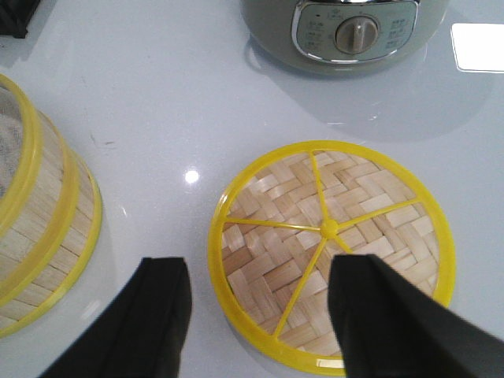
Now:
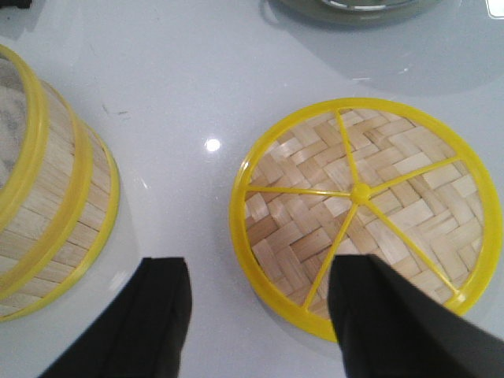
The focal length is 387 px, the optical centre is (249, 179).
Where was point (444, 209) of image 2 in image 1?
[404, 246]
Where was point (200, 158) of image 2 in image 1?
[181, 189]
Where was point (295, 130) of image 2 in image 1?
[272, 167]
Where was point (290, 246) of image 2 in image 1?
[264, 276]
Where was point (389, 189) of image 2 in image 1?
[355, 226]
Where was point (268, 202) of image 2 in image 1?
[244, 234]
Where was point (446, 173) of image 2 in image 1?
[406, 213]
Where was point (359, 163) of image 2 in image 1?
[329, 200]
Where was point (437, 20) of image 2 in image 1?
[402, 75]
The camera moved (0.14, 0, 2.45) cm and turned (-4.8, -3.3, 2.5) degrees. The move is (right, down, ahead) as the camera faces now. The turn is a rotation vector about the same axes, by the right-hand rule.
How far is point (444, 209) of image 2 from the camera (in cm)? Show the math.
Match in image 1: (404, 246)
Lens distortion: small
With the camera's turn undone = (404, 246) rotated by (4.8, 3.3, -2.5) degrees = (431, 207)
Shift in x = 431 - 444 = -13 px
Pixels from centre = 431 - 249 = 182 px
Depth = (focal length * move right - pixels from centre * move ahead) / shift = (387 * 0.14 - 182 * 2.45) / (-13) = (54.18 - 445.9) / (-13) = -391.72 / (-13) = 30.1 cm
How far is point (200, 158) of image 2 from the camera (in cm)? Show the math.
Match in image 1: (181, 189)
Lens distortion: small
With the camera's turn undone = (181, 189) rotated by (4.8, 3.3, -2.5) degrees = (204, 159)
Shift in x = 204 - 200 = 4 px, too small to triangulate
Depth ≈ 39.2 cm
